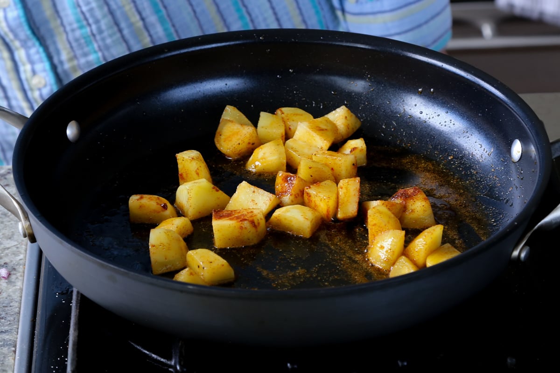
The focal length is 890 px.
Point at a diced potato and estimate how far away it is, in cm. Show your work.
Location: (296, 220)
Endpoints: (269, 219), (322, 222)
Size in pixels = sqrt((322 - 269)^2 + (222 - 219)^2) = 53 px
Real size ≈ 2.8 cm
Depth = focal length * real size / size in pixels = 890 * 2.8 / 53 = 47.0 cm
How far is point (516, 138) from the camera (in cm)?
49.4
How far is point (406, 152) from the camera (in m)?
0.53
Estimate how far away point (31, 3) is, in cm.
60.9
